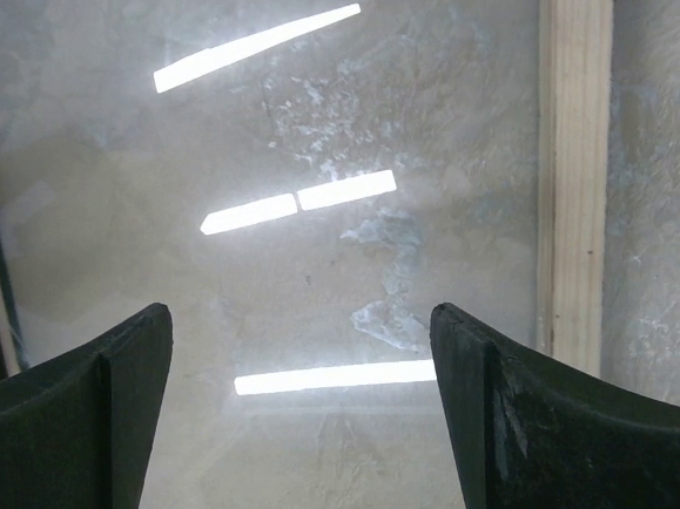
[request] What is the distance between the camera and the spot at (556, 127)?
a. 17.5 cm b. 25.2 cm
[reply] a
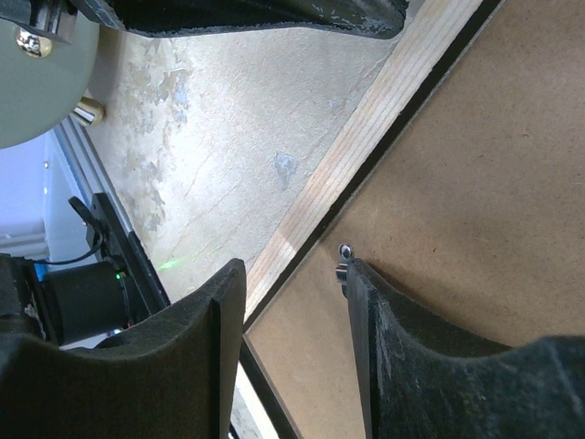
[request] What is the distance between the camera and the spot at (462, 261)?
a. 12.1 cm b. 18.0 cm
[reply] a
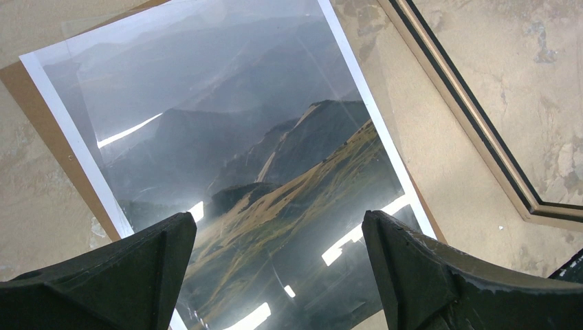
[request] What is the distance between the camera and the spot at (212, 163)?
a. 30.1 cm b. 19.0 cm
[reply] a
